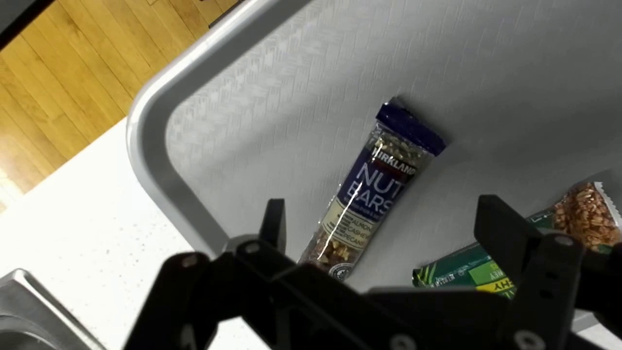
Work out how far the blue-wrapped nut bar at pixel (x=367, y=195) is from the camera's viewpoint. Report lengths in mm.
229 millimetres.
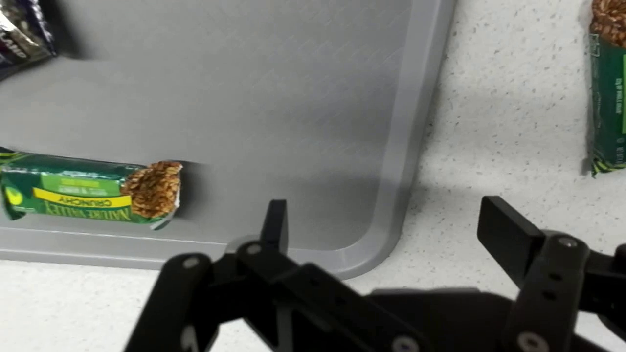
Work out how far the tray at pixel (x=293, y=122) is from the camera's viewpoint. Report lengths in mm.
252 millimetres.
